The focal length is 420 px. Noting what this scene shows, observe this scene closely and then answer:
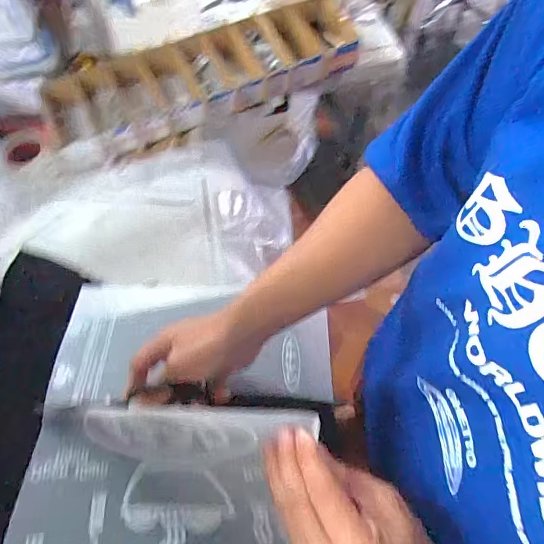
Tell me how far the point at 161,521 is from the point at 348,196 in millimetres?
344

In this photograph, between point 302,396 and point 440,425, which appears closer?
point 440,425

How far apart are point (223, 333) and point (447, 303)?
0.195 meters

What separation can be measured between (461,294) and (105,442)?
14.07 inches

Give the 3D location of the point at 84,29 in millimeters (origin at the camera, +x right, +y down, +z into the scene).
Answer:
(-461, -600, 981)

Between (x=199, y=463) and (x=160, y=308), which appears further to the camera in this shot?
(x=160, y=308)

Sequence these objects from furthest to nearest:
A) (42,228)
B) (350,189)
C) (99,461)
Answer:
(42,228)
(99,461)
(350,189)

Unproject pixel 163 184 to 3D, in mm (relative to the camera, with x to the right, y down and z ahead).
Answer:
(-205, -167, 779)

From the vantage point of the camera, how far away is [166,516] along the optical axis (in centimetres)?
40.3

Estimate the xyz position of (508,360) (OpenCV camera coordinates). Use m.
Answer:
(0.131, 0.048, 0.243)

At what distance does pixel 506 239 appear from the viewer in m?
0.227

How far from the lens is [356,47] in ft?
2.920

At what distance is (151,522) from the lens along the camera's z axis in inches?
15.88

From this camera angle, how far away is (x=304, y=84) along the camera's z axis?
90.7 centimetres

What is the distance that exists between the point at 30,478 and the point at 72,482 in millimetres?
43

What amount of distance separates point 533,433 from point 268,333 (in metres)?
0.222

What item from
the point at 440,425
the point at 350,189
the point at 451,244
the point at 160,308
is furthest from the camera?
the point at 160,308

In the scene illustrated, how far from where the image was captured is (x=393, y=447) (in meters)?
0.415

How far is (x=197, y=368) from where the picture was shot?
38.9 centimetres

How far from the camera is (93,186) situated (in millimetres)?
749

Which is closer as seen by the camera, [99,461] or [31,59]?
[99,461]

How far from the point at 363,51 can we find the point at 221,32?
1.039ft

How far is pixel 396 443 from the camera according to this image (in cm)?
41.3
